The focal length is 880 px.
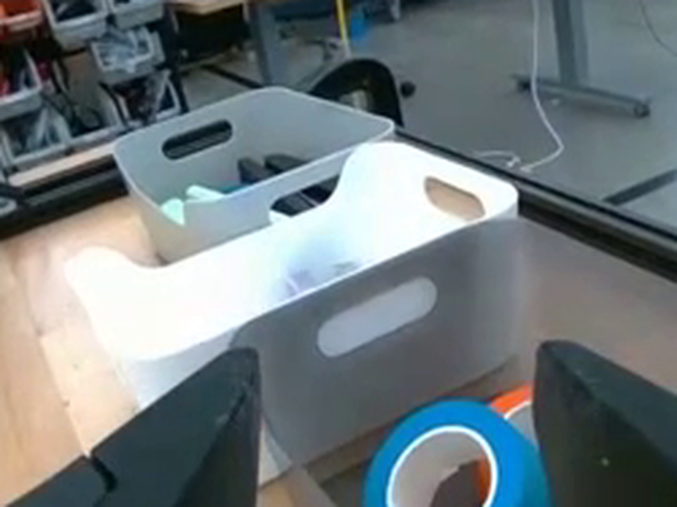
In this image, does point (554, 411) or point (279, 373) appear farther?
point (279, 373)

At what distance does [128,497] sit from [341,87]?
2.532 ft

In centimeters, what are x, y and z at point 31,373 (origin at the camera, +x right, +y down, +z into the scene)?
(-18.1, 7.0, 50.6)

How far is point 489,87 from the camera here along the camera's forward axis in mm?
3713

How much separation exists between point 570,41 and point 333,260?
3.024 m

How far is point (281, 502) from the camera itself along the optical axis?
1.192 ft

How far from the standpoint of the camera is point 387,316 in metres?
0.365

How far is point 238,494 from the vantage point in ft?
0.287

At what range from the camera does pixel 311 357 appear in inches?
13.90

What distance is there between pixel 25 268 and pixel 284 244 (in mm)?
273

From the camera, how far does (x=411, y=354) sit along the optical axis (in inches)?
14.78

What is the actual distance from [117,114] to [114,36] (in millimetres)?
226

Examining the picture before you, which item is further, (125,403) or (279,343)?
(125,403)

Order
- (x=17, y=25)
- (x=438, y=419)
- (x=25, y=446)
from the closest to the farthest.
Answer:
1. (x=438, y=419)
2. (x=25, y=446)
3. (x=17, y=25)

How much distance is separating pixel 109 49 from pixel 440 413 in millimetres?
2156

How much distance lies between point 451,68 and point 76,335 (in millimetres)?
3734

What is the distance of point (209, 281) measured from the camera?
0.468 metres

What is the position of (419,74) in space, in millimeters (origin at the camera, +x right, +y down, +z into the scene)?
(377, -848, 4104)

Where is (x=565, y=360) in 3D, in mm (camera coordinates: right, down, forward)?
(25, 12, 99)

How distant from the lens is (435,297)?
1.226ft

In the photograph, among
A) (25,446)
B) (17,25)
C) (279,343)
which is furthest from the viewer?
(17,25)

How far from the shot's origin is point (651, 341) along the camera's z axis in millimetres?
325

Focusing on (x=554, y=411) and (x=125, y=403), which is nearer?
(x=554, y=411)
